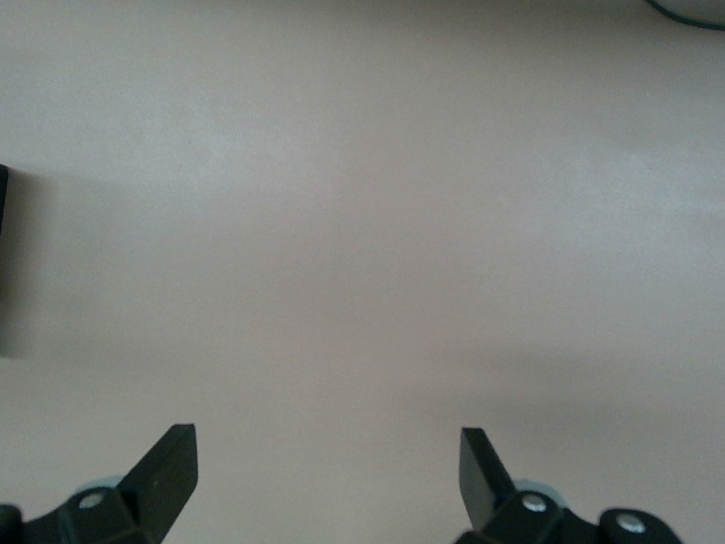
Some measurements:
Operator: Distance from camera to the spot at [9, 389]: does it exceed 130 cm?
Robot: No
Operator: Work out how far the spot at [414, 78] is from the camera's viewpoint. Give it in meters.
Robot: 0.556 m
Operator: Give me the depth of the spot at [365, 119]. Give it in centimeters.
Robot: 56.2 cm
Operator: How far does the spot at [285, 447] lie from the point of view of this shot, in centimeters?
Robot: 59.9 cm
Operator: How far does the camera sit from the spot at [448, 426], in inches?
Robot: 23.1 in
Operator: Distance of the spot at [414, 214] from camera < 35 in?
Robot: Yes
